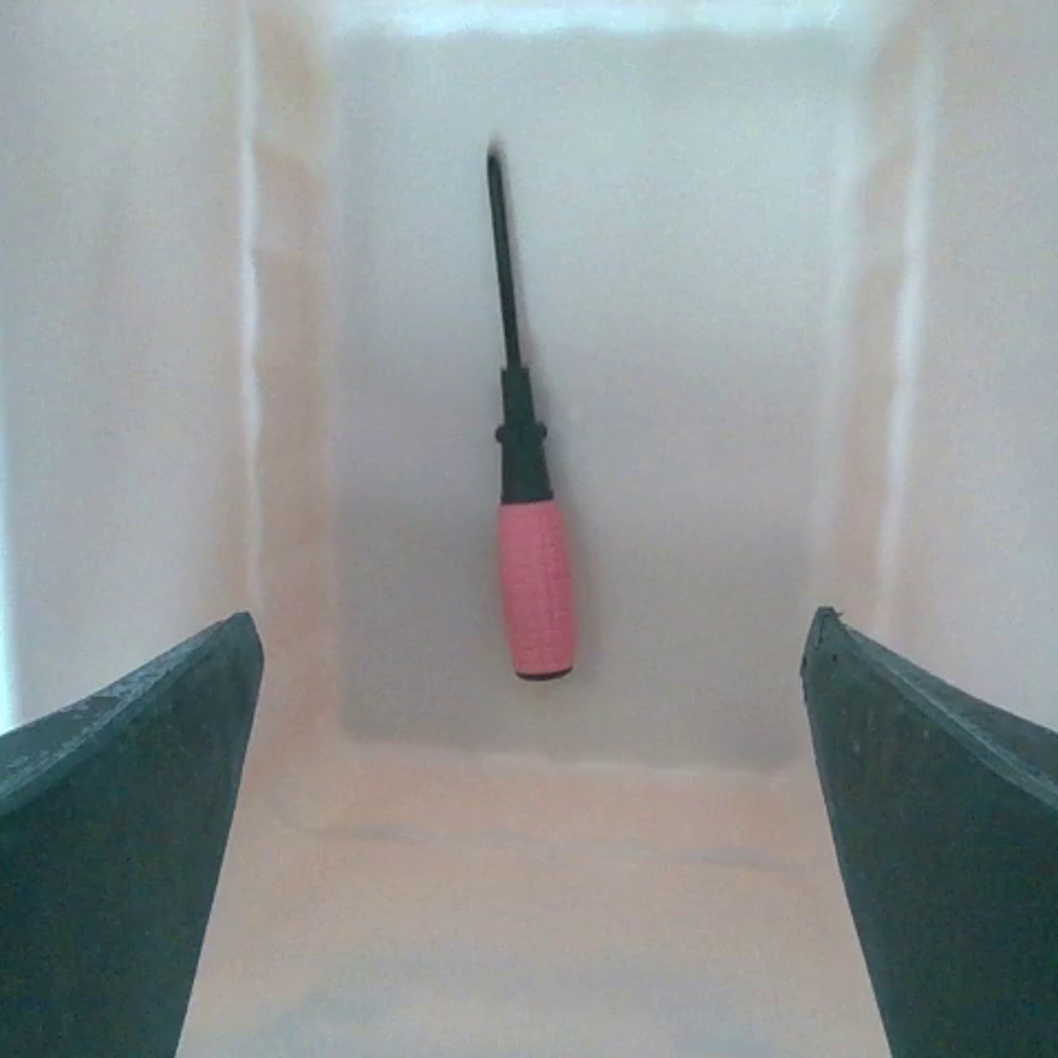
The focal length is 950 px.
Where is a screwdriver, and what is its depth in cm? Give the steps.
Location: (536, 560)
Edges: (499, 145), (543, 679)
Span in the image = √((543 - 499)² + (679 - 145)²) = 536 px
Actual span ≈ 17.2 cm
Distance from the camera = focal length × actual span / span in the image = 950 × 17.2 / 536 = 30.5 cm
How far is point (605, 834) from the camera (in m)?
0.306
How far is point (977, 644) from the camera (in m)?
0.314
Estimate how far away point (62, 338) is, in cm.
32.2
